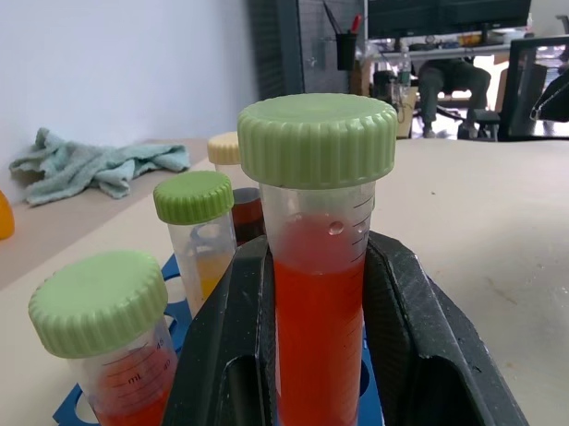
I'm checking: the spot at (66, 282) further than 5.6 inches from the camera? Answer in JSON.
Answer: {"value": false}
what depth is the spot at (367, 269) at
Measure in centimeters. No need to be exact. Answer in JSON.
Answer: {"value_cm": 8}
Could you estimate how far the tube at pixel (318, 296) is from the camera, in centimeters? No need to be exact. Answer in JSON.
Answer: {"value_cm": 8}
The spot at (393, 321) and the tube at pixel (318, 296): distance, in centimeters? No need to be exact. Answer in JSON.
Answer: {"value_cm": 2}
